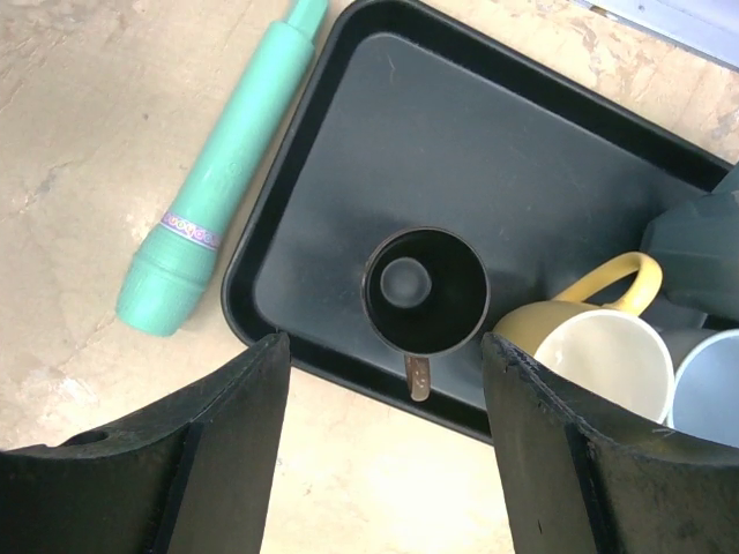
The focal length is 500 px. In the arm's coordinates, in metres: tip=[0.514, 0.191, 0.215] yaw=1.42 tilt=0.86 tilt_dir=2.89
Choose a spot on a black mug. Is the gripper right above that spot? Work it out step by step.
Black mug: at (425, 277)
Where the gripper would land: (352, 333)
Error right in the image: about 0.049 m
Error up in the image: about 0.038 m
Image right, in the arm's axes = (cos(yaw), sin(yaw)) = (cos(1.42), sin(1.42)) = (0.150, 0.989)
Image up, in the arm's axes = (-sin(yaw), cos(yaw)) = (-0.989, 0.150)
Move = error right * image right + error up * image up = 0.049 * (0.150, 0.989) + 0.038 * (-0.989, 0.150) = (-0.030, 0.054) m
New position = tip + move = (0.514, 0.191) + (-0.030, 0.054) = (0.484, 0.245) m
Distance to move = sqrt((-0.030)^2 + 0.054^2) = 0.062 m
Lined up (within 0.02 m)? 0.062 >= 0.02, so no
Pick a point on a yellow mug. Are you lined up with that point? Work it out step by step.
Yellow mug: at (595, 345)
Where the gripper would land: (352, 333)
Error right in the image: about 0.149 m
Error up in the image: about -0.006 m
Image right, in the arm's axes = (cos(yaw), sin(yaw)) = (cos(1.42), sin(1.42)) = (0.150, 0.989)
Image up, in the arm's axes = (-sin(yaw), cos(yaw)) = (-0.989, 0.150)
Move = error right * image right + error up * image up = 0.149 * (0.150, 0.989) + (-0.006) * (-0.989, 0.150) = (0.028, 0.146) m
New position = tip + move = (0.514, 0.191) + (0.028, 0.146) = (0.542, 0.337) m
Distance to move = sqrt(0.028^2 + 0.146^2) = 0.149 m
Lined up (within 0.02 m)? 0.149 >= 0.02, so no
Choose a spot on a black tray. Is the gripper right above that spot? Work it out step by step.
Black tray: at (446, 137)
Where the gripper would land: (352, 333)
Error right in the image: about 0.063 m
Error up in the image: about 0.133 m
Image right, in the arm's axes = (cos(yaw), sin(yaw)) = (cos(1.42), sin(1.42)) = (0.150, 0.989)
Image up, in the arm's axes = (-sin(yaw), cos(yaw)) = (-0.989, 0.150)
Move = error right * image right + error up * image up = 0.063 * (0.150, 0.989) + 0.133 * (-0.989, 0.150) = (-0.122, 0.082) m
New position = tip + move = (0.514, 0.191) + (-0.122, 0.082) = (0.392, 0.273) m
Distance to move = sqrt((-0.122)^2 + 0.082^2) = 0.147 m
Lined up (within 0.02 m)? 0.147 >= 0.02, so no
